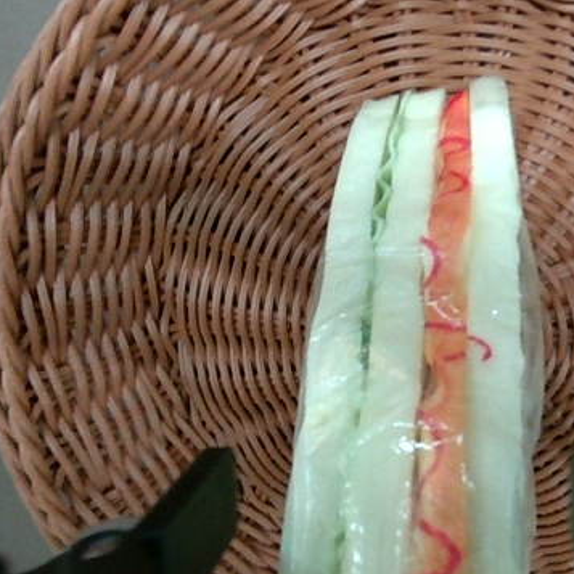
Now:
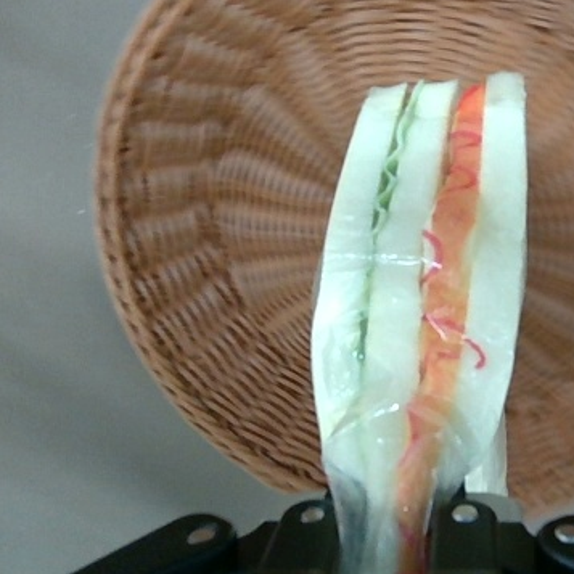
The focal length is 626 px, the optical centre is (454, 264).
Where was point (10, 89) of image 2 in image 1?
out of view
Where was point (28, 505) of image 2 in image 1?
out of view
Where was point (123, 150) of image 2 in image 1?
[29, 171]
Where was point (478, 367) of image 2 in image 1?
moved
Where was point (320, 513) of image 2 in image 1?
on the gripper
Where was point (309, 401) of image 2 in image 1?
[270, 551]
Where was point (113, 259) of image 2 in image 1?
out of view
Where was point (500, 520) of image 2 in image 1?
on the gripper
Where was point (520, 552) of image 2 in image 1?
on the gripper
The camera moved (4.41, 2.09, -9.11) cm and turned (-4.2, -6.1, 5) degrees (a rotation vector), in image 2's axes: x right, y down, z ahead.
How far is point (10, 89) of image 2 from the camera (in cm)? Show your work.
In image 1: out of view, so can't triangulate
Depth by eye ~ 33.5 cm
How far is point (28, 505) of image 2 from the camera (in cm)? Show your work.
In image 1: out of view, so can't triangulate
Depth by eye ~ 41.7 cm
